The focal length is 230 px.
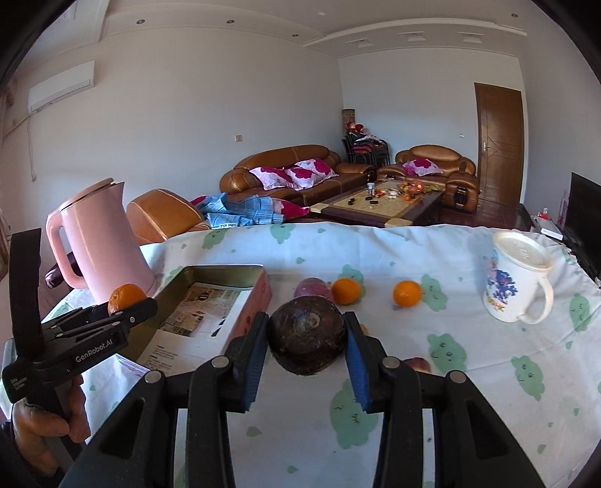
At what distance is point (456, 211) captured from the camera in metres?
2.603

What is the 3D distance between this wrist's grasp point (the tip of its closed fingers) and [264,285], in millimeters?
189

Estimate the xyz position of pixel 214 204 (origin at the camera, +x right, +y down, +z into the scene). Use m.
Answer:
(-0.559, -0.339, 1.350)

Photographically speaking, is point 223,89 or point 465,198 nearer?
point 223,89

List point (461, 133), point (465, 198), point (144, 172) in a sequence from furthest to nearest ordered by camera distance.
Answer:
point (461, 133) > point (465, 198) > point (144, 172)

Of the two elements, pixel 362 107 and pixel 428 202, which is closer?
pixel 428 202

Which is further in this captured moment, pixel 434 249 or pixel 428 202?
pixel 428 202

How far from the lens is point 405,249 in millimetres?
328

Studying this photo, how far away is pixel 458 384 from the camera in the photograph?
0.056 metres

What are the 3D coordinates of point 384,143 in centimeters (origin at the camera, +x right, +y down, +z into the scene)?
(147.9, -209.7, 363.4)

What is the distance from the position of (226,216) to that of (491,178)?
4.162 meters

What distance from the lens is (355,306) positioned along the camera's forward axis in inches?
11.77

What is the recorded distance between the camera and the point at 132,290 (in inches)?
7.01

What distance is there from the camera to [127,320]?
0.146 m

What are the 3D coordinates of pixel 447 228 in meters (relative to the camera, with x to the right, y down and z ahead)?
(0.241, -0.050, 0.329)

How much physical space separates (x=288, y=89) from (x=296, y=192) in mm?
2030

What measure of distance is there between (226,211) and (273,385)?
51.15 inches

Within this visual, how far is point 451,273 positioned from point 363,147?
3.837 m

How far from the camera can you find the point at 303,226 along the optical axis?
385 millimetres

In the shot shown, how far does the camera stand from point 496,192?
2838 mm

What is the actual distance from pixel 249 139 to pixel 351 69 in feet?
9.186

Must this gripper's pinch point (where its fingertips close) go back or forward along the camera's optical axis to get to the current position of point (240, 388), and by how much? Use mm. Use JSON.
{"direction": "back", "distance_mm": 63}

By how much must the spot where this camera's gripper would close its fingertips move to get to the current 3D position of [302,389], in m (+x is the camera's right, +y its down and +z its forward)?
(-0.002, 0.091, 0.071)

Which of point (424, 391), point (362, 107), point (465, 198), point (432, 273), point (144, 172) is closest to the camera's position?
point (424, 391)

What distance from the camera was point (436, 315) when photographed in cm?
25.6

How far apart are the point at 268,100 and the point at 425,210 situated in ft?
8.643

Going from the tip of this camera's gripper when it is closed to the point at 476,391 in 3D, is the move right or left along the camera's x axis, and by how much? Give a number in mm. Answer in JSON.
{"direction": "right", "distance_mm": 57}
